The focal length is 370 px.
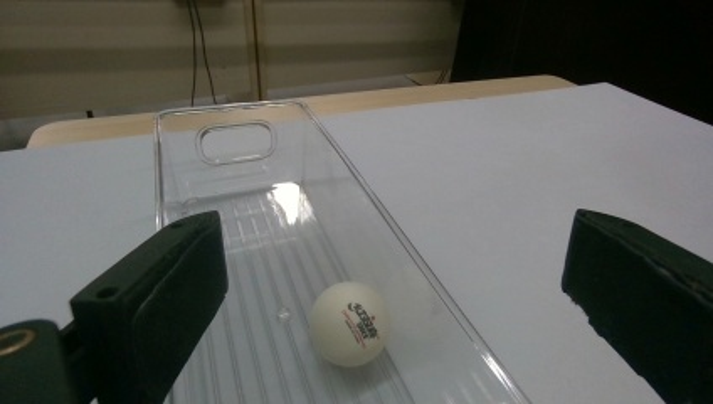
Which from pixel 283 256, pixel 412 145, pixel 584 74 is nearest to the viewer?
pixel 283 256

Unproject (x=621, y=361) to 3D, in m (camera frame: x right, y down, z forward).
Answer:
(0.152, 0.091, 0.208)

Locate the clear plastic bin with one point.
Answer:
(227,143)

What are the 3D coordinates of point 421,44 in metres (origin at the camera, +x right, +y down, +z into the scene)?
(0.303, -0.741, 1.709)

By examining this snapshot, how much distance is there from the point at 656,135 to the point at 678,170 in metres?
0.089

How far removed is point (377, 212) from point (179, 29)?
4.522 ft

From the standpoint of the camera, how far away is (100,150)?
32.4cm

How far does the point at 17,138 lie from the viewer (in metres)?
1.206

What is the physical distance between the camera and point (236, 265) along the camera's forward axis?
0.777 feet

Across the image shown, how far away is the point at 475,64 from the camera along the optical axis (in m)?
1.464

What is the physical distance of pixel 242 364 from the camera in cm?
18.8

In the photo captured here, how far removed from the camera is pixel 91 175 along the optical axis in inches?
11.65

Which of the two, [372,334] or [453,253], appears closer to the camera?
[372,334]

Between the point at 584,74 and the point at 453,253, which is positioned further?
the point at 584,74

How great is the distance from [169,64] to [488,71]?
1.221 meters

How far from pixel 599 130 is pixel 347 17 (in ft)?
4.209

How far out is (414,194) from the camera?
0.315m

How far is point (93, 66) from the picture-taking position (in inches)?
47.46

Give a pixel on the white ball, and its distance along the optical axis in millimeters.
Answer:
[348,324], 168 millimeters
